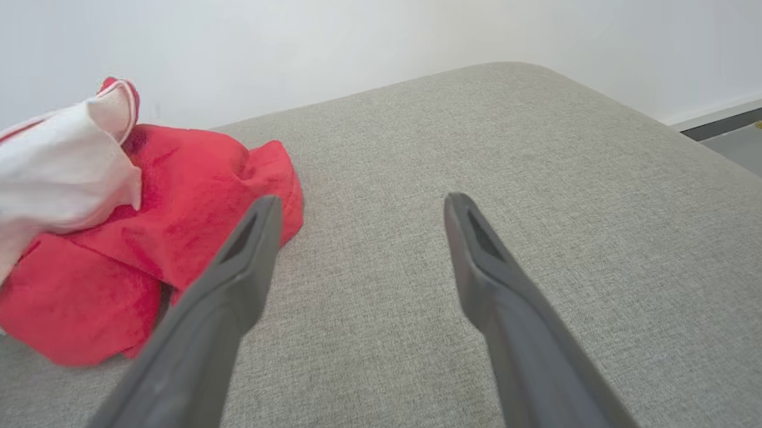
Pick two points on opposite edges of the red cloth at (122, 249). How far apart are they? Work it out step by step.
Real size ≈ 18.4 cm
Edge pixels: (10, 334), (263, 145)
Size in pixels = √((263 - 10)² + (334 - 145)²) = 316 px
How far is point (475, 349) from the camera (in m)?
0.183
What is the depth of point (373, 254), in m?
0.234
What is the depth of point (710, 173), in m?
0.258
